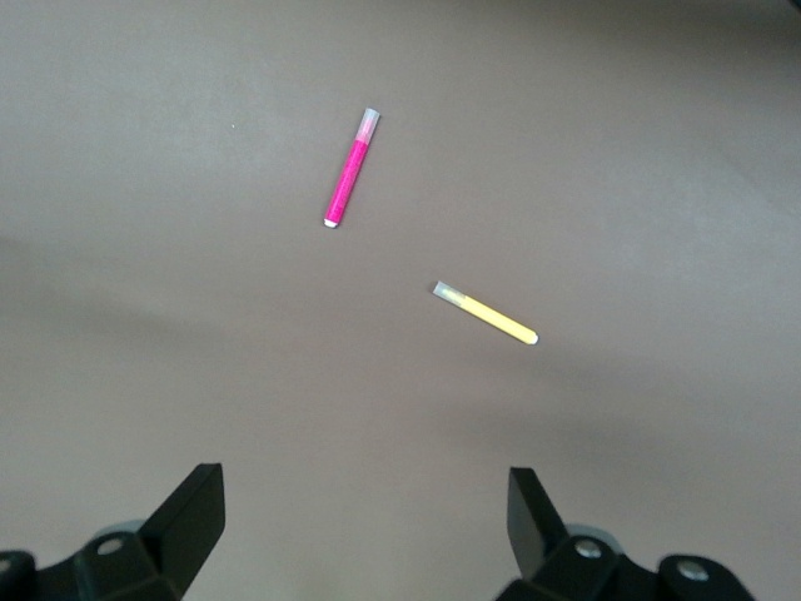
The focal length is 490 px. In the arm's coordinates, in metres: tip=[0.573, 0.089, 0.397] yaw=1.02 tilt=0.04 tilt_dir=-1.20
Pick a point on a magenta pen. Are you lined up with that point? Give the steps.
Magenta pen: pixel (357, 153)
Going straight down, the gripper lands at: (398, 303)
Error right in the image ≈ -0.043 m
Error up in the image ≈ 0.169 m
Image right, in the arm's axes = (cos(yaw), sin(yaw)) = (cos(1.02), sin(1.02)) = (0.523, 0.852)
Image up, in the arm's axes = (-sin(yaw), cos(yaw)) = (-0.852, 0.523)
Move = error right × image right + error up × image up = -0.043 × (0.523, 0.852) + 0.169 × (-0.852, 0.523) = (-0.166, 0.052) m
Goal = tip + move = (0.573, 0.089) + (-0.166, 0.052) = (0.407, 0.141) m
Distance to move = √((-0.166)² + 0.052²) = 0.174 m
Lined up (within 0.02 m)? 0.174 ≥ 0.02, so no
